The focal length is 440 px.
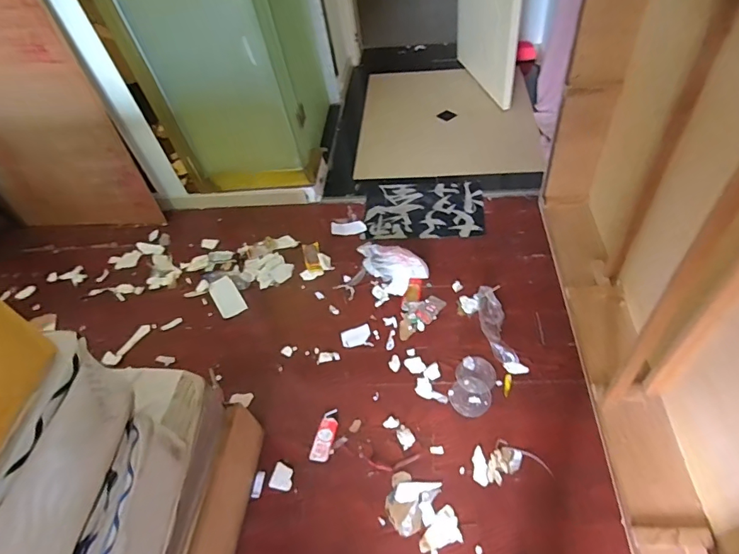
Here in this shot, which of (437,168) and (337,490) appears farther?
(437,168)

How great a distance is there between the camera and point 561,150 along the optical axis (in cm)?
177.7

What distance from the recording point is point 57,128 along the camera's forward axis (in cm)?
211.7

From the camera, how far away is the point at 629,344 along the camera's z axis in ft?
4.642

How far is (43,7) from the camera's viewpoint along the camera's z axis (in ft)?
5.551

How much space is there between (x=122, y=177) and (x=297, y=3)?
1256mm

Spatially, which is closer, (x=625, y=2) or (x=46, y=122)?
(x=625, y=2)

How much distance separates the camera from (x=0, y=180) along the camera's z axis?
2196mm

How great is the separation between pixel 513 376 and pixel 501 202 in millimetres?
928

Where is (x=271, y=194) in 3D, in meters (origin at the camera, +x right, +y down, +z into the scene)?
(-0.470, -0.404, 2.231)

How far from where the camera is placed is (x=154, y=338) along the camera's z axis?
5.906 ft

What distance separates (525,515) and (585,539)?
0.162 meters

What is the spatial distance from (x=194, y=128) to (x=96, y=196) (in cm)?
62.6

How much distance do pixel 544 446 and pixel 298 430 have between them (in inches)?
30.64

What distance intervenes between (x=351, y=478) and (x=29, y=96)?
6.759 feet

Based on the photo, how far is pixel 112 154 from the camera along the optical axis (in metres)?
2.191

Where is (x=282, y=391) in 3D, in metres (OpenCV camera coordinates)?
(-0.297, 0.402, 1.581)

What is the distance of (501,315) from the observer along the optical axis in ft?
5.343

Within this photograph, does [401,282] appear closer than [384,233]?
Yes

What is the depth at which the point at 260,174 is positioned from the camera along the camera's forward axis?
2232 mm

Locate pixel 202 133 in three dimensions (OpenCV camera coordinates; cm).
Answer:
(-75.8, -66.3, 211.8)

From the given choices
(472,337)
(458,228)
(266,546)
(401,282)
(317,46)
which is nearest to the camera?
(266,546)

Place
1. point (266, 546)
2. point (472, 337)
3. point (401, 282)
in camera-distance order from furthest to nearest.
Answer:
point (401, 282) > point (472, 337) > point (266, 546)
